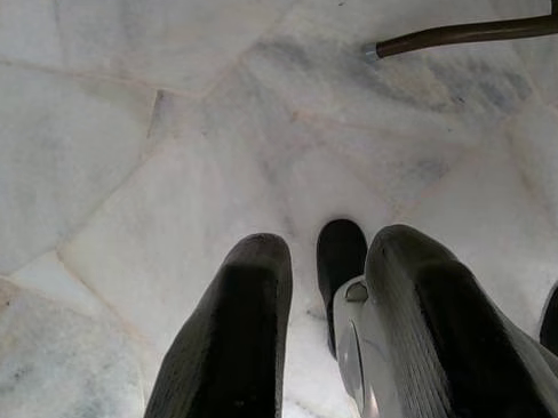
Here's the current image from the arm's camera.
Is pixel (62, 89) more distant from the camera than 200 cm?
No.
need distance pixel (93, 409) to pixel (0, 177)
Approx. 36.3 cm.
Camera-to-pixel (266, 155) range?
Approx. 65.8 cm.
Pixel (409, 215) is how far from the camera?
Approx. 64.1 cm.
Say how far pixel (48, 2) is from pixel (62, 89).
Approx. 13.0 cm.
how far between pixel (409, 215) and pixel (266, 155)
Approx. 21.7 cm.
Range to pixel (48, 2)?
Approx. 69.1 cm.
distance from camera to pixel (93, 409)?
Approx. 67.2 cm.
